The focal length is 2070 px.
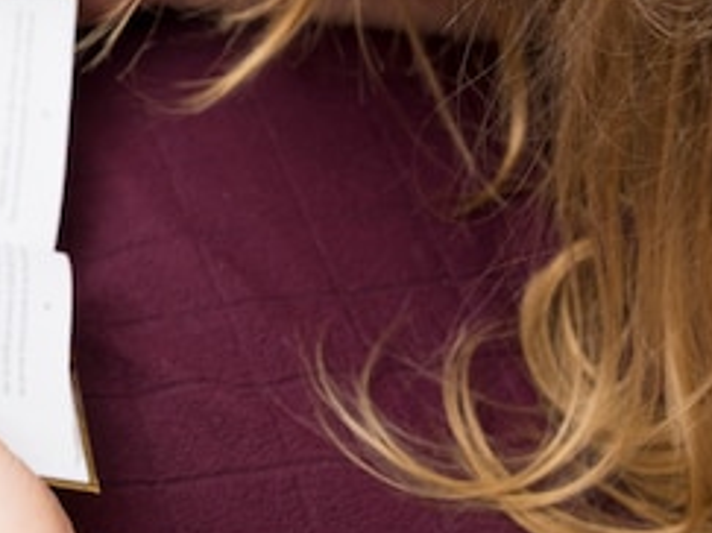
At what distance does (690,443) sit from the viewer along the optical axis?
1025mm

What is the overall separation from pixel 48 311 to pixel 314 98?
26 cm

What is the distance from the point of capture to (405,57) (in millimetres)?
1231

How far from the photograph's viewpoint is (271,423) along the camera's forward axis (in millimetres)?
1016

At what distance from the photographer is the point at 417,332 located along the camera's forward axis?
108cm

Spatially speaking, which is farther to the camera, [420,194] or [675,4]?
[420,194]

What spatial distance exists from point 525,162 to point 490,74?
6 cm

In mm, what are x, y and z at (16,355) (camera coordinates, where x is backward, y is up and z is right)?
(-955, -42, -158)

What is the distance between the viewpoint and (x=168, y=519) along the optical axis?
97 cm

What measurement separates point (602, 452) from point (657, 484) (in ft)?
0.10

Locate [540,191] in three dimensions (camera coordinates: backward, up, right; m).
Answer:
(-1.12, 0.04, 0.10)

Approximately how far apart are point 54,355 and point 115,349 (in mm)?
62

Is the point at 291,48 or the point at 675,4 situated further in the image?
the point at 291,48

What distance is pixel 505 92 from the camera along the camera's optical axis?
1164 mm

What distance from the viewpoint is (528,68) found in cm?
116

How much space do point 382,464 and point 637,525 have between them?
0.13 metres

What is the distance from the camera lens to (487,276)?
111 cm

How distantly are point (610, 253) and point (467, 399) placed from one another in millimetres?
106

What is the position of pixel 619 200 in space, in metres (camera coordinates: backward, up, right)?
(-1.05, 0.03, 0.13)

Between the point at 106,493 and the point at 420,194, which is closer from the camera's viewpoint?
the point at 106,493

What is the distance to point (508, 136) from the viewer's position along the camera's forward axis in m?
1.17
